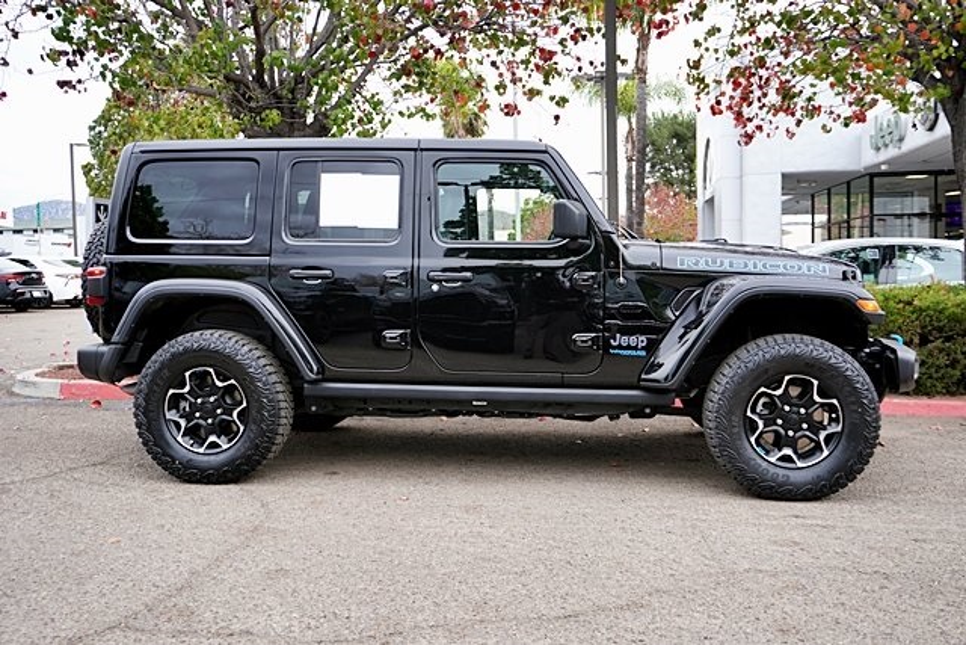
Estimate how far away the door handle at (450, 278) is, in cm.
457.3
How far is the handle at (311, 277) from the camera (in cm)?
466.3
